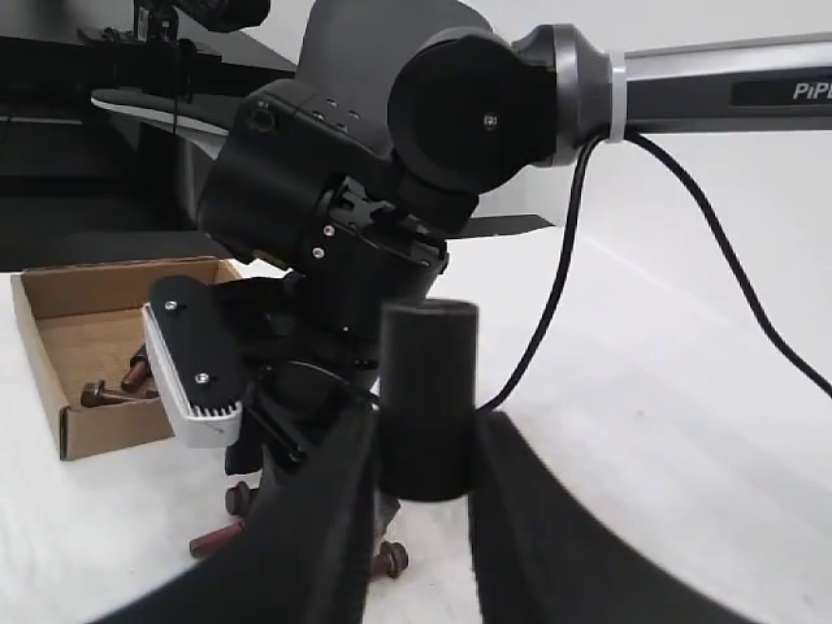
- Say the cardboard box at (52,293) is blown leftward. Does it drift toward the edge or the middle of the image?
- the edge
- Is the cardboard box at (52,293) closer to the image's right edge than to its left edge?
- no
